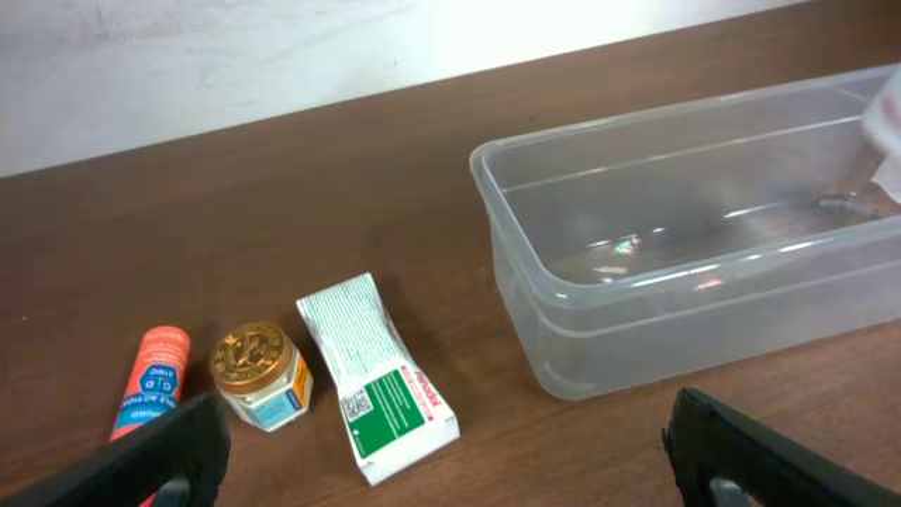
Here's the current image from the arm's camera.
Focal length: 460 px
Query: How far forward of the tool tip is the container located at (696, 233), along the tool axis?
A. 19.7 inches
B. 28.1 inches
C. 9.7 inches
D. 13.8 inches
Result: C
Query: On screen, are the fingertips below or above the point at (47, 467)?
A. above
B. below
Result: A
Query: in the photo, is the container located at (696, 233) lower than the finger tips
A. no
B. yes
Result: A
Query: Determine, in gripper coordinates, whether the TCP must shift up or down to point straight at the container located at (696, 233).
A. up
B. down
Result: B
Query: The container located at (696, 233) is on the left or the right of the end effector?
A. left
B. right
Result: B
